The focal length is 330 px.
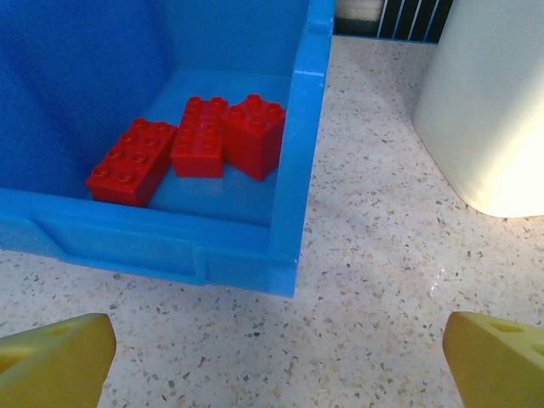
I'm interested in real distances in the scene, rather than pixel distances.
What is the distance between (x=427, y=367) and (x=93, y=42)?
0.256 metres

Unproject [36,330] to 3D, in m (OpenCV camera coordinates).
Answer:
(-0.057, 0.030, 0.079)

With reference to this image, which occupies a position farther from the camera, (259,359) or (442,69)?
(442,69)

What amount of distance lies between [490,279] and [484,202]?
0.051 m

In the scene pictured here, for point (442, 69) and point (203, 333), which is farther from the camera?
point (442, 69)

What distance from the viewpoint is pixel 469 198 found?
0.214m

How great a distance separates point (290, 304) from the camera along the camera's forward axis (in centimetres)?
17.1

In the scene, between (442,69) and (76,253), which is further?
(442,69)

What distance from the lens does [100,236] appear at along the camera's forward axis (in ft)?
0.446

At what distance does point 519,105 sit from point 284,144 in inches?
5.41

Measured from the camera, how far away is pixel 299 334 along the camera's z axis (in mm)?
161

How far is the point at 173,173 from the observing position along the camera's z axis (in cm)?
22.4

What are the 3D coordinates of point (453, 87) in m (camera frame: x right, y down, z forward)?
(0.118, -0.078, 0.216)

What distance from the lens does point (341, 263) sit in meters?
0.187

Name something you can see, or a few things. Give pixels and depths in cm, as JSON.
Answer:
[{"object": "knife block", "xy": [493, 110], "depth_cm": 18.4}, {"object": "tray wall", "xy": [297, 170], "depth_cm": 11.2}]

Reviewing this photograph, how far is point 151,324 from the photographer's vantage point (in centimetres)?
16.3

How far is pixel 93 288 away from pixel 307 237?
12.1 centimetres

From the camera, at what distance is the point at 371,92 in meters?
0.302
